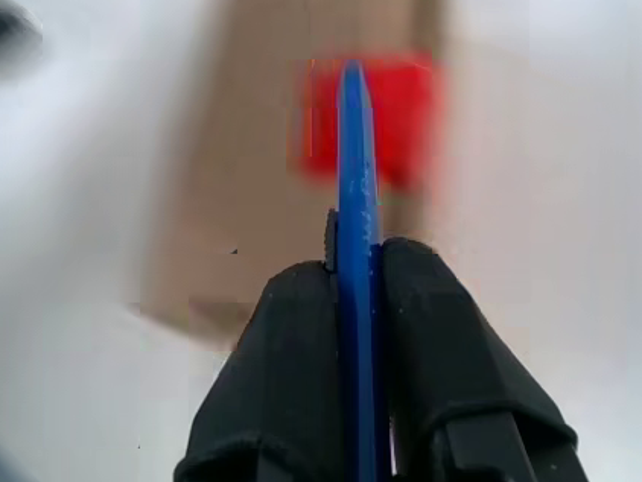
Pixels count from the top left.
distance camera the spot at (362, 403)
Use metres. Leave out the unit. 0.068
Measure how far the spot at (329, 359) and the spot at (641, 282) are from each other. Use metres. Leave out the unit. 0.190
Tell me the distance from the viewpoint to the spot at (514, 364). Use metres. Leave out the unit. 0.066
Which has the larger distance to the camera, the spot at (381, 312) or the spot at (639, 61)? spot at (639, 61)
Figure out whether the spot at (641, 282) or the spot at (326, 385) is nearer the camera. spot at (326, 385)
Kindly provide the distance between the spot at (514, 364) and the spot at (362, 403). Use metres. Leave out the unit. 0.018
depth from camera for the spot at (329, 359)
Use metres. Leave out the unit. 0.065
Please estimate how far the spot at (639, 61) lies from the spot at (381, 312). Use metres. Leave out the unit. 0.217
